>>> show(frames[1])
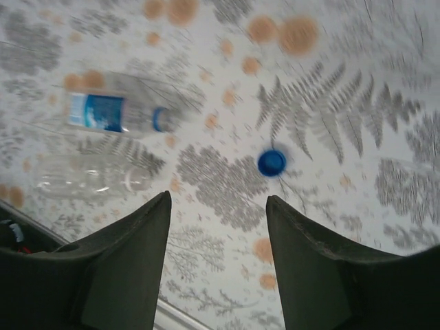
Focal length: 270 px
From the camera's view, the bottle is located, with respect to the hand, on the left.
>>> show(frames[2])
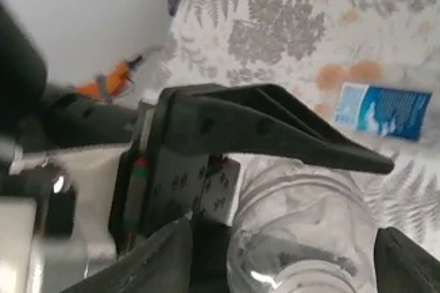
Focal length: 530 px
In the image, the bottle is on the right.
